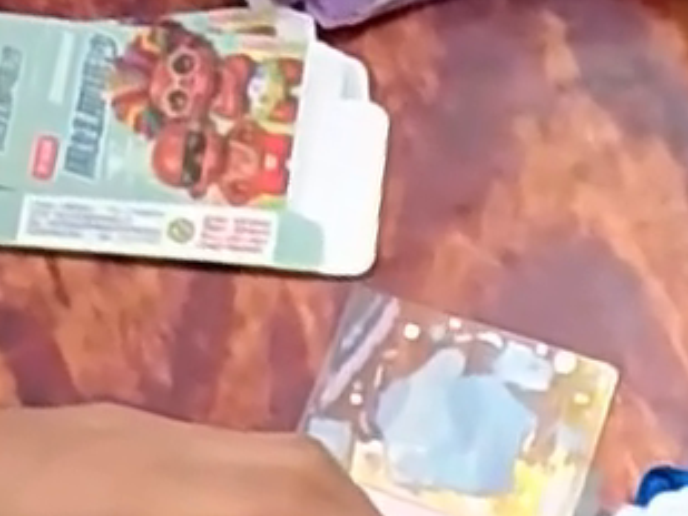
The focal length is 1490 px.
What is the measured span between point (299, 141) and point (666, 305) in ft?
0.435

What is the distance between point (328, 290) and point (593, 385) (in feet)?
0.295

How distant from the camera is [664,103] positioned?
51.5 centimetres

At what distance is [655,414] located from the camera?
46.1 cm

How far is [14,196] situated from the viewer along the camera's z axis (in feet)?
1.628

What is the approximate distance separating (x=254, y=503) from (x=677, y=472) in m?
0.156

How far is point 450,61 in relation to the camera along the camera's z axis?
1.728 ft

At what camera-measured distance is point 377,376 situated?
46.9 centimetres

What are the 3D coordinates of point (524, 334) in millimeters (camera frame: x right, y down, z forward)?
(57, 24, 473)

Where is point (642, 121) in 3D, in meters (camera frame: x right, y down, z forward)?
(0.102, -0.047, 0.513)

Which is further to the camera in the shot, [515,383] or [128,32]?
[128,32]

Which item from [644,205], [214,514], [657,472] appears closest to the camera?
[214,514]

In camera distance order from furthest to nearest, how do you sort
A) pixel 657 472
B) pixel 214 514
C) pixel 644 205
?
1. pixel 644 205
2. pixel 657 472
3. pixel 214 514

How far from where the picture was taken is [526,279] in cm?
48.2

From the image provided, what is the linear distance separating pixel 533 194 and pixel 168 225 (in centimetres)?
12.2

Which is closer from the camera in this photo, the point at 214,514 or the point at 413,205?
the point at 214,514

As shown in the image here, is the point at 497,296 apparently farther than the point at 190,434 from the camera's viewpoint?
Yes

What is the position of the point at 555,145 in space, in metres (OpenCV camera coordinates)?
(0.072, -0.038, 0.507)

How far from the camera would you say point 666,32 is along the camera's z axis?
533 mm

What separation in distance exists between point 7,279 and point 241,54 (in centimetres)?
11.0

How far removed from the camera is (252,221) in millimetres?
489

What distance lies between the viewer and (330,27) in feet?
1.727

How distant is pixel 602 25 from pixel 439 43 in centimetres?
5.9
